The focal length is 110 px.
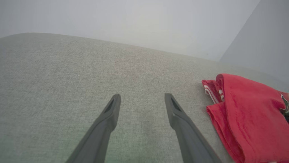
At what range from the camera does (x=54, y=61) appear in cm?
21.6

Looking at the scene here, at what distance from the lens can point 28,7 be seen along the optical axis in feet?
1.440

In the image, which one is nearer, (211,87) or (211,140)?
(211,140)

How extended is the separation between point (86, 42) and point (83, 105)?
0.223 m

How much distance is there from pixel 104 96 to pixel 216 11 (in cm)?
61.4

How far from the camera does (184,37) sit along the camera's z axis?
0.570m

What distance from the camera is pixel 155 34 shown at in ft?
1.809

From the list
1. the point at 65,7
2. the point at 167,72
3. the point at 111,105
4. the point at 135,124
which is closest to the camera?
the point at 111,105

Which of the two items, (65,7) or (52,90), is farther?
(65,7)

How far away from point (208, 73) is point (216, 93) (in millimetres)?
104

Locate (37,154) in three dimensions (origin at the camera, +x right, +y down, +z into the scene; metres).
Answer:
(-0.110, 0.081, 0.106)

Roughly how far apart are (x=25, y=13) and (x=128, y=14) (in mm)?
454

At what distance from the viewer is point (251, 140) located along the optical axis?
130 millimetres

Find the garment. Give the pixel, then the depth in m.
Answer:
(246, 109), 0.158 m

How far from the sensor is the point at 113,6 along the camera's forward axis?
46.5cm

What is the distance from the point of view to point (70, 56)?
0.240m

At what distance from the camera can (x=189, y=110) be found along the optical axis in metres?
0.180

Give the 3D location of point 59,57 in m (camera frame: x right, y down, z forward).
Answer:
(-0.182, -0.042, 0.231)
